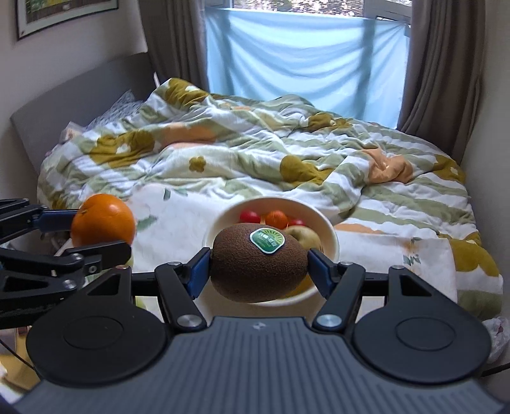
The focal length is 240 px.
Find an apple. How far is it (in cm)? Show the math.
Position in the image: (309, 239)
Edges: (292, 225), (322, 251)
Size in pixels = sqrt((322 - 292)^2 + (251 - 225)^2) = 40 px
True size ≈ 5.2 cm
Distance from the camera = focal length * true size / size in pixels = 240 * 5.2 / 40 = 31.2 cm
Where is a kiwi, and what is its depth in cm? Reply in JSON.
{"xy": [247, 275], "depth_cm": 11.3}
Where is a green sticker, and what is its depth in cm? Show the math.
Position in the image: (266, 239)
Edges: (258, 229), (278, 249)
Size in pixels = sqrt((278 - 258)^2 + (249 - 229)^2) = 28 px
True size ≈ 1.5 cm
Distance from the camera = focal length * true size / size in pixels = 240 * 1.5 / 28 = 12.9 cm
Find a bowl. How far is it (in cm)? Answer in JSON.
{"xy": [316, 220], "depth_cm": 37.1}
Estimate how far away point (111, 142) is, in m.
0.918
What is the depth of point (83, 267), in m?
0.091
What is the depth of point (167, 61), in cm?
134.9
